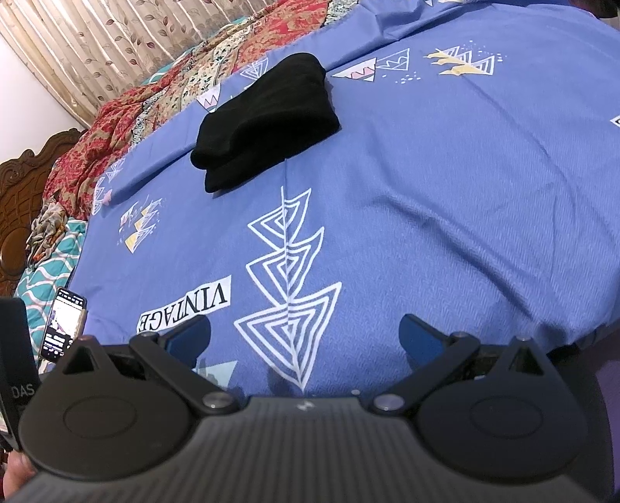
Find the sheet and give the pixel. Write "N/A" for anything that's not in the picture.
=> (445, 185)
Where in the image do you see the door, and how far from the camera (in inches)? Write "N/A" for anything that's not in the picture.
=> N/A
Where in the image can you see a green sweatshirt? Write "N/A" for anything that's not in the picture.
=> N/A
is the spot at (132, 180) closer than 53 in to the camera
=> Yes.
how far away is the spot at (122, 59) from the spot at (232, 17)
I need it in inches.
=> Around 24.5 in.
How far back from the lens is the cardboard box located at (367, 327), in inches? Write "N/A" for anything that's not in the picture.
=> N/A
How much deeper does the red patterned quilt located at (116, 127) sit in the image than the spot at (480, 271), in inches? Write "N/A" for anything that's not in the picture.
=> Around 27.4 in.
